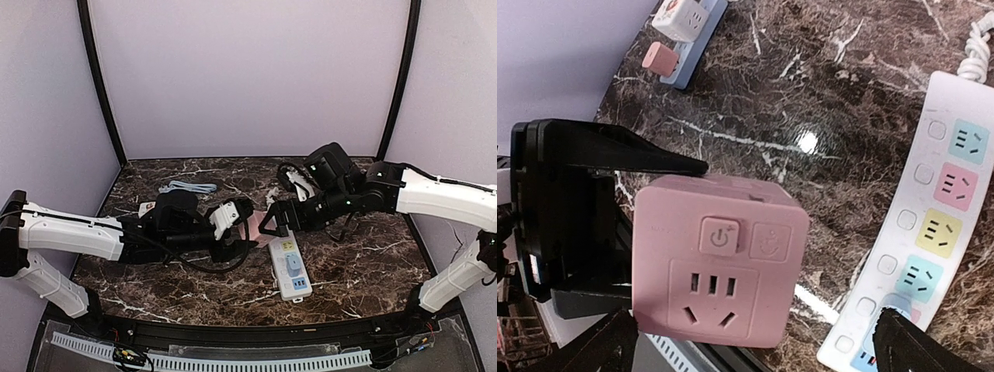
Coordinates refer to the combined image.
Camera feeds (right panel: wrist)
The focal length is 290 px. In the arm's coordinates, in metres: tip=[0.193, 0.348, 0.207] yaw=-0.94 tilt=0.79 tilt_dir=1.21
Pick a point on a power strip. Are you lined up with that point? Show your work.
Power strip: at (938, 209)
Going straight down, the gripper lands at: (761, 326)
Offset right in the image ~ 0.082 m
Offset up in the image ~ 0.051 m
Image right, in the arm's axes = (cos(yaw), sin(yaw)) = (cos(-0.94), sin(-0.94)) = (0.590, -0.808)
Image up, in the arm's axes = (-sin(yaw), cos(yaw)) = (0.808, 0.590)
Move = offset right * image right + offset up * image up = 0.082 * (0.590, -0.808) + 0.051 * (0.808, 0.590) = (0.090, -0.036) m
Goal = tip + move = (0.193, 0.348) + (0.090, -0.036) = (0.283, 0.312) m
Distance to move = sqrt(0.090**2 + (-0.036)**2) = 0.097 m
Lined up (within 0.02 m)? 0.097 >= 0.02, so no
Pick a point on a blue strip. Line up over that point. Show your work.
Blue strip: at (697, 42)
Going straight down, the gripper lands at: (761, 326)
Offset right in the image ~ -0.199 m
Offset up in the image ~ 0.323 m
Image right, in the arm's axes = (cos(yaw), sin(yaw)) = (cos(-0.94), sin(-0.94)) = (0.590, -0.808)
Image up, in the arm's axes = (-sin(yaw), cos(yaw)) = (0.808, 0.590)
Move = offset right * image right + offset up * image up = -0.199 * (0.590, -0.808) + 0.323 * (0.808, 0.590) = (0.144, 0.351) m
Goal = tip + move = (0.193, 0.348) + (0.144, 0.351) = (0.337, 0.699) m
Distance to move = sqrt(0.144**2 + 0.351**2) = 0.379 m
Lined up to begin with (within 0.02 m)? 0.379 >= 0.02, so no
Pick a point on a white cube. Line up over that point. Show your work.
White cube: at (682, 14)
Going straight down, the gripper lands at: (761, 326)
Offset right in the image ~ -0.183 m
Offset up in the image ~ 0.334 m
Image right, in the arm's axes = (cos(yaw), sin(yaw)) = (cos(-0.94), sin(-0.94)) = (0.590, -0.808)
Image up, in the arm's axes = (-sin(yaw), cos(yaw)) = (0.808, 0.590)
Move = offset right * image right + offset up * image up = -0.183 * (0.590, -0.808) + 0.334 * (0.808, 0.590) = (0.162, 0.345) m
Goal = tip + move = (0.193, 0.348) + (0.162, 0.345) = (0.355, 0.693) m
Distance to move = sqrt(0.162**2 + 0.345**2) = 0.381 m
Lined up to begin with (within 0.02 m)? 0.381 >= 0.02, so no
